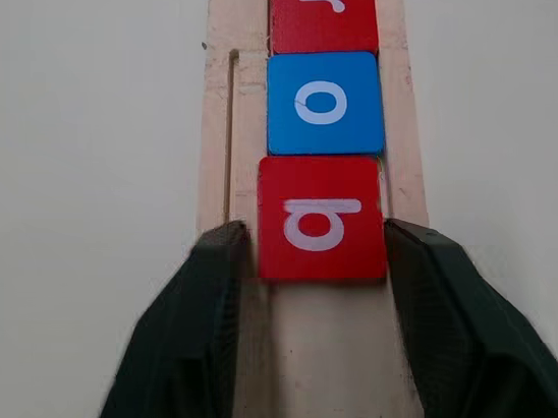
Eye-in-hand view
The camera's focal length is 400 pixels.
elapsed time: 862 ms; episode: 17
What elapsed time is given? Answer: 862 ms
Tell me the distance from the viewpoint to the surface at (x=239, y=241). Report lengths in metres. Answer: 0.095 metres
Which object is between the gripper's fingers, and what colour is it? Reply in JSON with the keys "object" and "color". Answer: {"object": "letter tile", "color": "red"}
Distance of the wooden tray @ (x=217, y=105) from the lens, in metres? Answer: 0.110 metres
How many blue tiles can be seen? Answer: Just one
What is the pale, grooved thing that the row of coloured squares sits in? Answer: It looks like a wooden tray or holder with a channel for the tiles.
